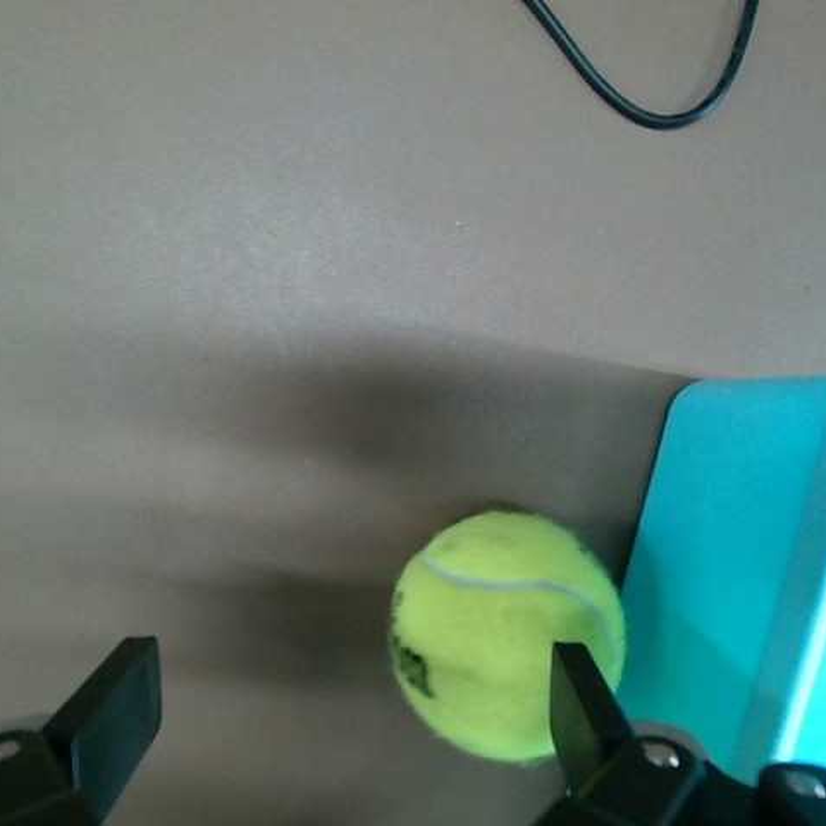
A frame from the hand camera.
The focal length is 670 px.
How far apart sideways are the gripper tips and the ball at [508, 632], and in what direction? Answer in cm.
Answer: 3.7 cm right
